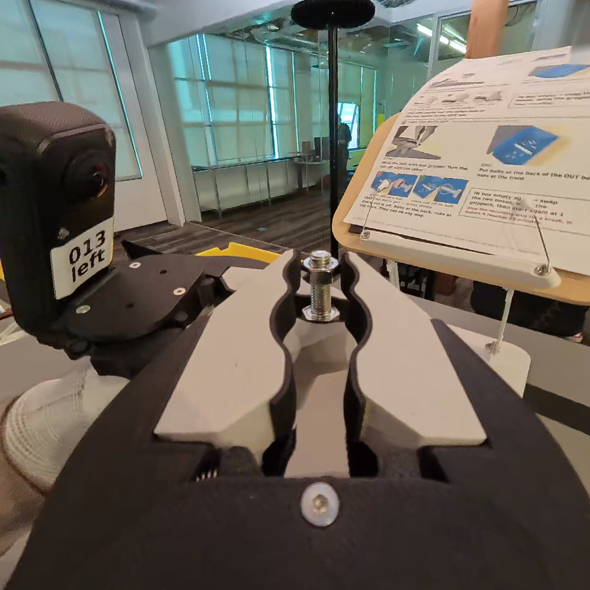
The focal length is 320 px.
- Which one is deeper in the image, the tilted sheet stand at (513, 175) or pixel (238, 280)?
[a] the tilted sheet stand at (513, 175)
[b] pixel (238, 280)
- [a]
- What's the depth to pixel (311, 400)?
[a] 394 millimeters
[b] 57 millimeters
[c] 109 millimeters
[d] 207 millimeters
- [a]
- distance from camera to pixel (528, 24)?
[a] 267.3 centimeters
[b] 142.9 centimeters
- [a]
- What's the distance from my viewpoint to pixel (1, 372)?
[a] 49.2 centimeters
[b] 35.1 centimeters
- [a]
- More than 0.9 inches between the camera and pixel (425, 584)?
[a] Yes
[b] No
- [a]
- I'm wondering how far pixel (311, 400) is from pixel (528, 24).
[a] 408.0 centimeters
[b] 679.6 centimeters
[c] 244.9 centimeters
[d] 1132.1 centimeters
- [a]
